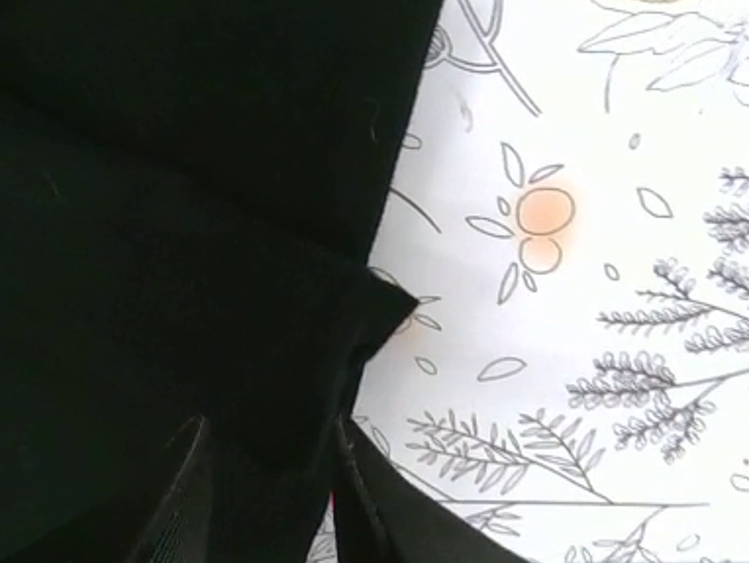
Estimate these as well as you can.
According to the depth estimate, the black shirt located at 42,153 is 17.3 cm from the camera.
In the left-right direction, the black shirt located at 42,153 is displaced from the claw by 5.2 cm to the left.
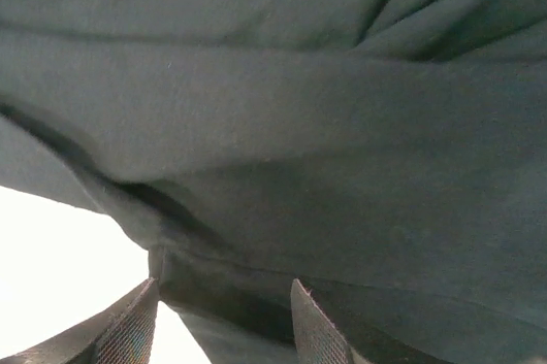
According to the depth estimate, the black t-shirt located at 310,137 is 13.8 cm from the camera.
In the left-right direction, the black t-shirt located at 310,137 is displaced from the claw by 2.9 cm to the right.
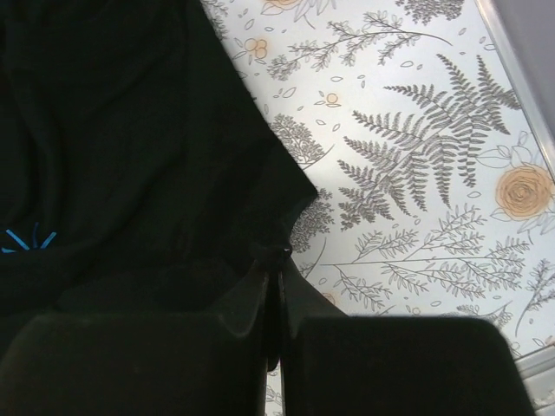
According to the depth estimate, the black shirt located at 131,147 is 26.0 cm from the camera.
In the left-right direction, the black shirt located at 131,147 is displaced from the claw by 11.1 cm to the left.
